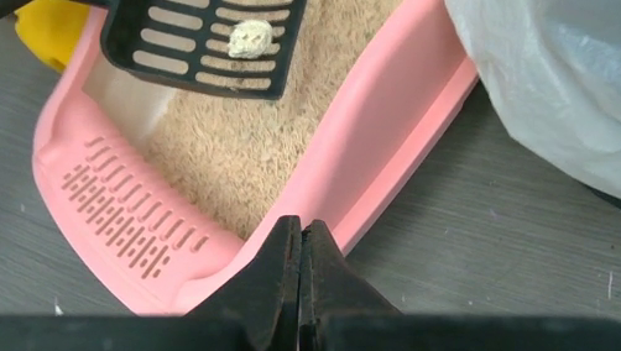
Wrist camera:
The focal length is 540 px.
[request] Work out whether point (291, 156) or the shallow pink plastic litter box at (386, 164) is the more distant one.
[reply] point (291, 156)
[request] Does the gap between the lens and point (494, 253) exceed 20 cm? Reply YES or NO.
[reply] YES
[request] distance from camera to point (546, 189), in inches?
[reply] 14.4
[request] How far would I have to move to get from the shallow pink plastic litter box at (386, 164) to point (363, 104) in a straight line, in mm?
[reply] 53
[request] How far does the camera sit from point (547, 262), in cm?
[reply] 35.0
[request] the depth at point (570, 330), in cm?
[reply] 3.4
